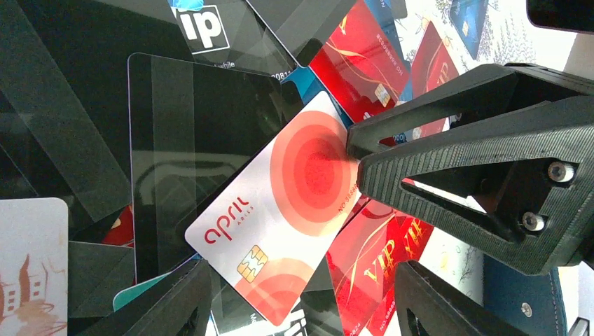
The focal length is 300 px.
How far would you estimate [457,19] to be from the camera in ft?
0.743

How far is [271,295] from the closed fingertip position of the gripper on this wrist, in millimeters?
27

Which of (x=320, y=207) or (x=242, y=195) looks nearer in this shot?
(x=242, y=195)

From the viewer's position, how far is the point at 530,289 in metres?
0.217

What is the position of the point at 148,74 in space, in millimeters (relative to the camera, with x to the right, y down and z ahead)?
(-45, -28, 90)

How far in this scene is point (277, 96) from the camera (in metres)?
0.120

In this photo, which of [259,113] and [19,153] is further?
[259,113]

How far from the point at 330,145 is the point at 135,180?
0.080 m

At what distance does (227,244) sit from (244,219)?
10mm

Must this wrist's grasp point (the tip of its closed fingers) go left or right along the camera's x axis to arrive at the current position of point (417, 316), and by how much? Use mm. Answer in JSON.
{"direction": "right", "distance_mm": 29}

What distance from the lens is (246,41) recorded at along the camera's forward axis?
11.1 centimetres

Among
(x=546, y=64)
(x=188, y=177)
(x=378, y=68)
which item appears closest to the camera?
(x=188, y=177)

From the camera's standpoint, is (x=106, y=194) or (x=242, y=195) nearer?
(x=106, y=194)

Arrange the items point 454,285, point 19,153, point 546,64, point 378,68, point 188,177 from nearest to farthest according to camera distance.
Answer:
point 19,153
point 188,177
point 378,68
point 454,285
point 546,64

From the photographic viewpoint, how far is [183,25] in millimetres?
97

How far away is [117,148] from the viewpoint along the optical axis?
3.33 inches

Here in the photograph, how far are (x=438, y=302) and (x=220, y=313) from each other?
2.78 inches

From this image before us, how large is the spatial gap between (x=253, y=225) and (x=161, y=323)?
4.8cm

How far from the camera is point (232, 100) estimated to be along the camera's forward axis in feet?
0.351

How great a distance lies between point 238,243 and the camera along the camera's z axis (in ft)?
0.346

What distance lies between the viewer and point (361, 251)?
0.497ft

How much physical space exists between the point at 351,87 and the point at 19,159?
4.90 inches

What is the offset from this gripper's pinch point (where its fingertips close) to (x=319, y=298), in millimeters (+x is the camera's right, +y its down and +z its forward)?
(7, 23, 37)

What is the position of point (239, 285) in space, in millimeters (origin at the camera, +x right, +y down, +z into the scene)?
(-21, 41, 105)

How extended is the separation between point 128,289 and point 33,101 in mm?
55

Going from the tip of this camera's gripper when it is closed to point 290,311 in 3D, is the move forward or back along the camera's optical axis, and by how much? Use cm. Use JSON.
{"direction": "forward", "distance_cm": 2.6}

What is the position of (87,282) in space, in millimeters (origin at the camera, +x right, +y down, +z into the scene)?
(-56, 31, 79)
